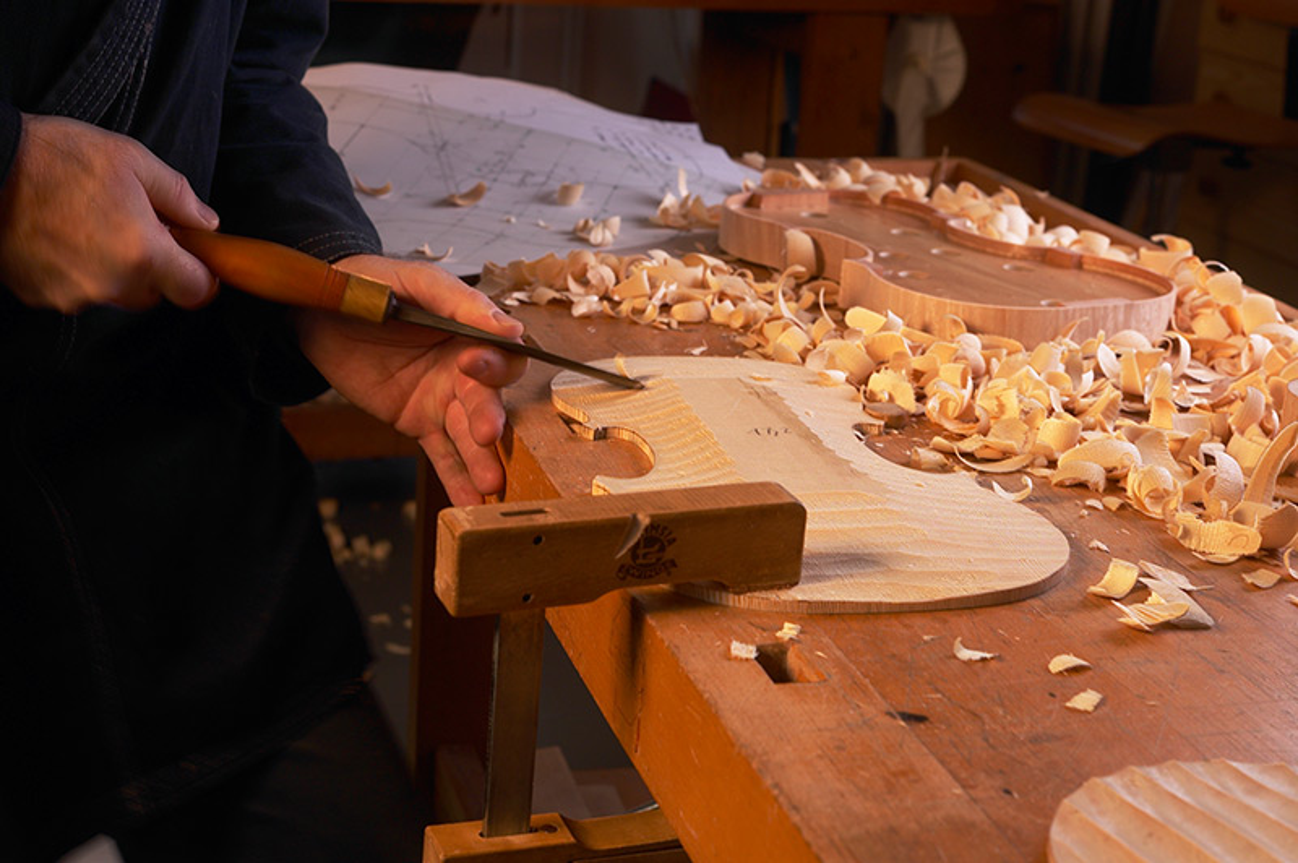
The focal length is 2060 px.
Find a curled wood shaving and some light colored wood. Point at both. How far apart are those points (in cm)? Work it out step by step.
Curled wood shaving: pixel (1170, 576), depth ≈ 104.9 cm
Light colored wood: pixel (834, 484), depth ≈ 109.3 cm
Offset across the image ≈ 17.3 cm
Depth offset = 109.3 − 104.9 = 4.4 cm
Straight-line distance = √(offset across the image² + depth offset²) = √(17.3² + 4.4²) = 17.9 cm
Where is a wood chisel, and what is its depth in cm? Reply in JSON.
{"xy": [343, 292], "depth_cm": 113.5}
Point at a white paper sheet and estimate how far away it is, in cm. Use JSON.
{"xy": [508, 161], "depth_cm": 183.1}
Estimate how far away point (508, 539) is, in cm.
93.5
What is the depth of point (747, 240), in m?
1.54
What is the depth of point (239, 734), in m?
1.37
